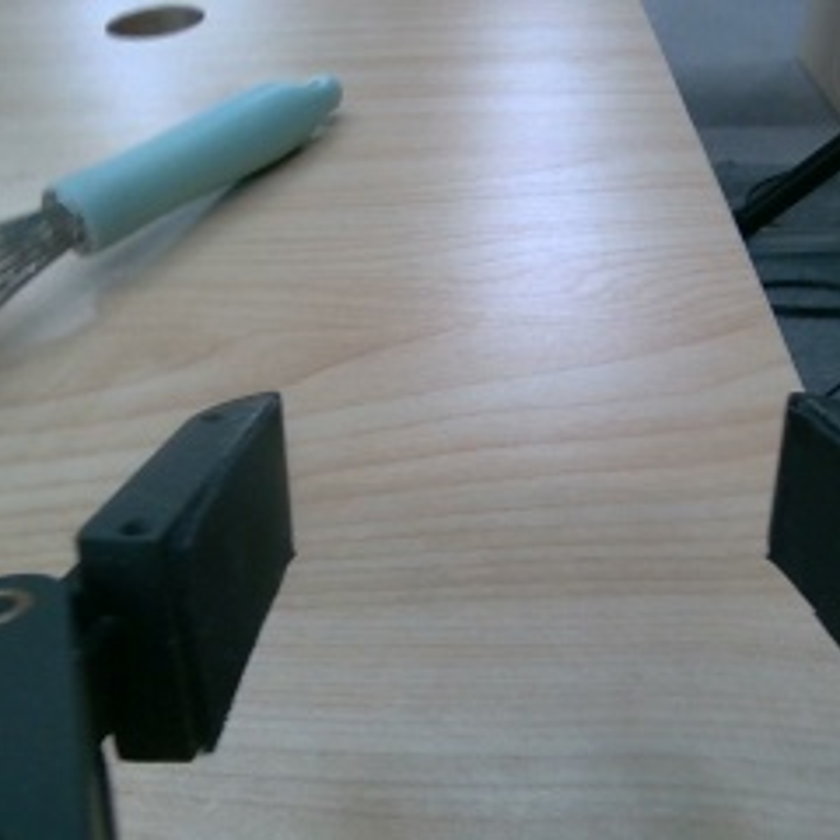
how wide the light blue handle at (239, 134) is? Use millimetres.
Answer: 23 mm
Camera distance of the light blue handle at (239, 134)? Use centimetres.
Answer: 25.3 cm
